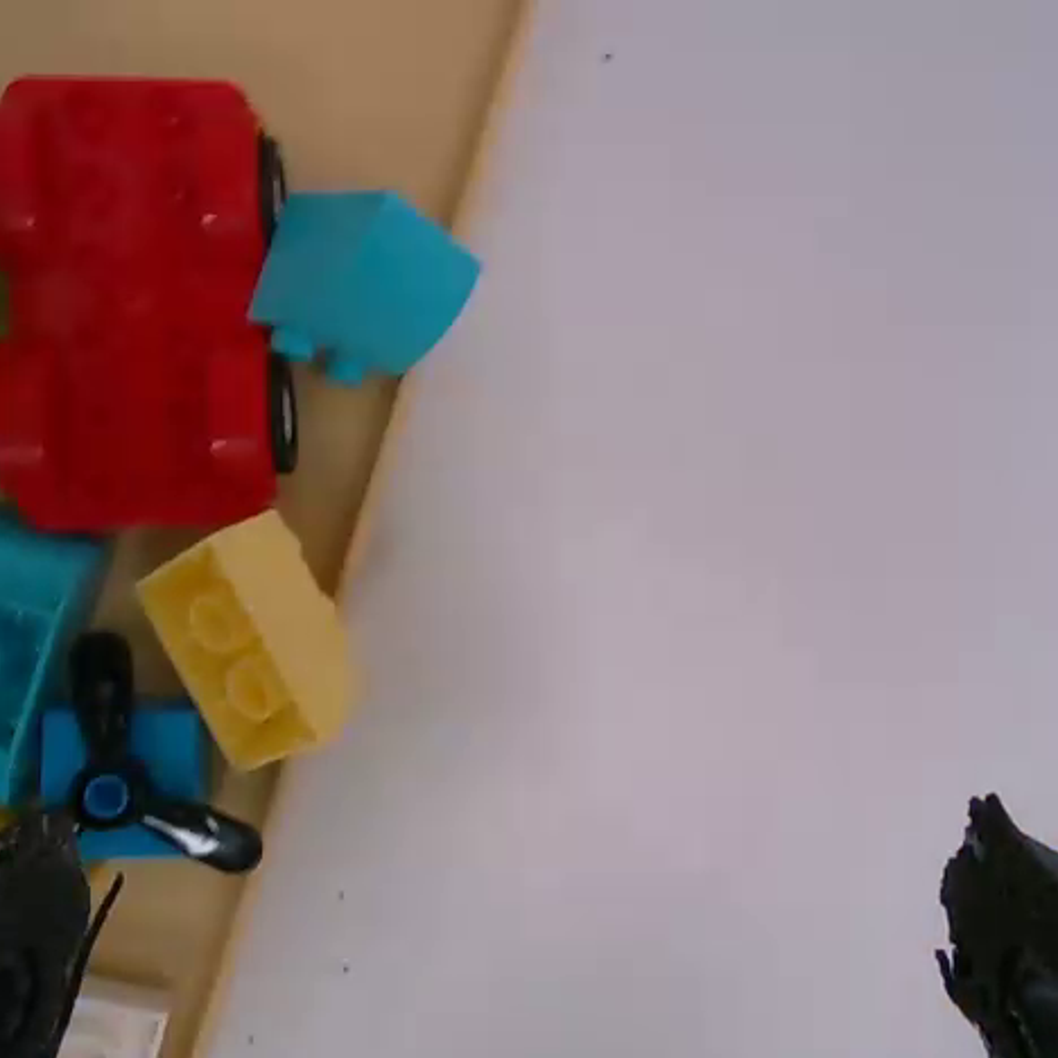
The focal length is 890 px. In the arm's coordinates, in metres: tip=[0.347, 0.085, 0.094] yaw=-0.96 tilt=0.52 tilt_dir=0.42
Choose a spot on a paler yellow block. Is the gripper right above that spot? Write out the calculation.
Paler yellow block: at (252, 645)
Spot straight below the gripper: (455, 716)
Offset right in the picture ~ -0.044 m
Offset up in the picture ~ 0.020 m
Picture right, in the arm's axes = (cos(yaw), sin(yaw)) = (cos(-0.96), sin(-0.96)) = (0.574, -0.819)
Picture up, in the arm's axes = (-sin(yaw), cos(yaw)) = (0.819, 0.574)
Move = offset right * picture right + offset up * picture up = -0.044 * (0.574, -0.819) + 0.020 * (0.819, 0.574) = (-0.009, 0.048) m
Goal = tip + move = (0.347, 0.085) + (-0.009, 0.048) = (0.338, 0.133) m
Distance to move = sqrt((-0.009)**2 + 0.048**2) = 0.049 m
Lined up (within 0.02 m)? 0.049 >= 0.02, so no
